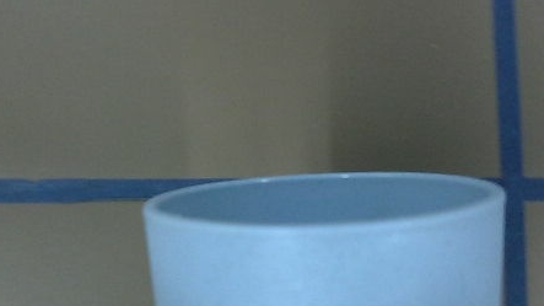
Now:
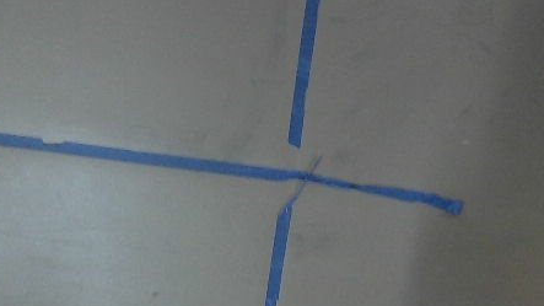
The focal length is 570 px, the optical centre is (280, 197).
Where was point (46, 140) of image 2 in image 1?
out of view
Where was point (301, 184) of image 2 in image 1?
out of view
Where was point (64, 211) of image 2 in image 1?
out of view
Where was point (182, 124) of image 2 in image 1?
out of view
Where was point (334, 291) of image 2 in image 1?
out of view
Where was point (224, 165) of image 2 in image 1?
out of view
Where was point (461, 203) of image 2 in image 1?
out of view
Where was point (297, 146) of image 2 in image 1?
out of view
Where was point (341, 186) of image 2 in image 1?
out of view
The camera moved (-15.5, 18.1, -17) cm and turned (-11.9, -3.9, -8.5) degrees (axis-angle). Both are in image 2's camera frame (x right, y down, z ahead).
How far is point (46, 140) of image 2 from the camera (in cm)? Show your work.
Match in image 1: out of view, so can't triangulate
Estimated depth ≈ 43.0 cm
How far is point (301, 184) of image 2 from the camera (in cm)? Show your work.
Match in image 1: out of view, so can't triangulate
Estimated depth ≈ 43.5 cm
